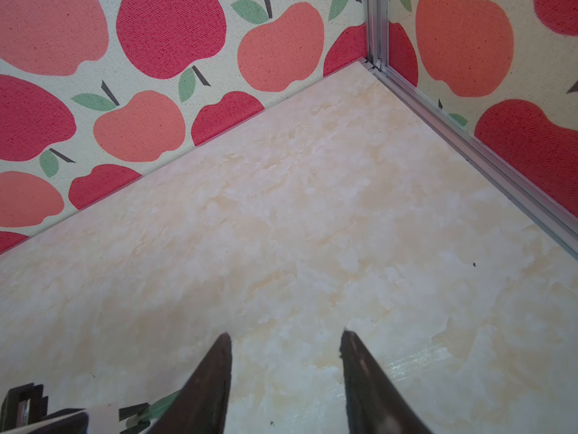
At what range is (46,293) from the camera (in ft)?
1.528

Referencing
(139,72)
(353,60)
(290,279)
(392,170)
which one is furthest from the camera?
(353,60)

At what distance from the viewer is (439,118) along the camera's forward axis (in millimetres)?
418

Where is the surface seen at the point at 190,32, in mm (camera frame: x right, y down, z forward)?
(-178, -313, 424)

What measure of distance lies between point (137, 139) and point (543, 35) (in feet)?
2.179

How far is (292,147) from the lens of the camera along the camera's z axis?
444 millimetres

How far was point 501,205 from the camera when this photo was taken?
0.941 ft

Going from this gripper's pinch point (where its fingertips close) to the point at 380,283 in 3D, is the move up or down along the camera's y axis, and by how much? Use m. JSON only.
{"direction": "down", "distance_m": 0.026}

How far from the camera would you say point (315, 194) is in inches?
14.88

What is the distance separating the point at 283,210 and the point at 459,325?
24.9 centimetres

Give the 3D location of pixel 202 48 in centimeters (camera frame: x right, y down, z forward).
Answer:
(-16.4, -30.0, 44.7)

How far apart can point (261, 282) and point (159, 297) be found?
17.2 centimetres

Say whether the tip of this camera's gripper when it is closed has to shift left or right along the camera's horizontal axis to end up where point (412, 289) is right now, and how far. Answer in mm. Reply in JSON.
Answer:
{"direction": "right", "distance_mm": 139}

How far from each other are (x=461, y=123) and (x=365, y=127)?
15.9 cm

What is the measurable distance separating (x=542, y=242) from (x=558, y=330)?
81 mm

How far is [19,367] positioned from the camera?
39.9cm

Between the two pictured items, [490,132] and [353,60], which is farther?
[353,60]

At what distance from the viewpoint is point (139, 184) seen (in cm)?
54.0

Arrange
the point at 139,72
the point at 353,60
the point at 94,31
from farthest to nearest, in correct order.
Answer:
1. the point at 353,60
2. the point at 139,72
3. the point at 94,31

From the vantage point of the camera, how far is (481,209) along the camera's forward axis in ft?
0.959

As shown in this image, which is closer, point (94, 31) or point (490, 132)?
point (490, 132)

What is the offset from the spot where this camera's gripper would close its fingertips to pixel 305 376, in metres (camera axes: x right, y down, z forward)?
(0.020, 0.114, 0.173)

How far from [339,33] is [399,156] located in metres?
0.312

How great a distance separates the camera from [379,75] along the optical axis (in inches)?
20.11

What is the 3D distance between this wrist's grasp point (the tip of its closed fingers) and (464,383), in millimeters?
229

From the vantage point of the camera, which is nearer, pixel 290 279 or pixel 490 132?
pixel 290 279

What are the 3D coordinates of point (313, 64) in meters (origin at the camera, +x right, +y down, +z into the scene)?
(0.054, -0.316, 0.527)
